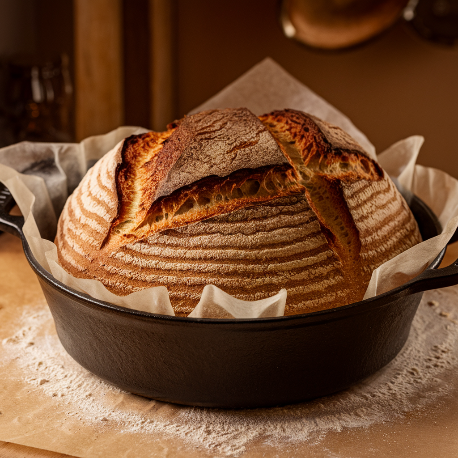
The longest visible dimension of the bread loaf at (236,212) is 22 cm.
